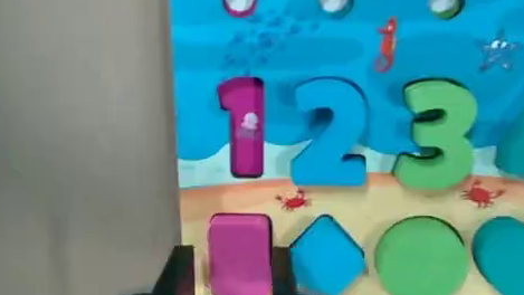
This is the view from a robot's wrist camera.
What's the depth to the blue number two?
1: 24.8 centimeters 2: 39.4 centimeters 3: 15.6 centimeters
3
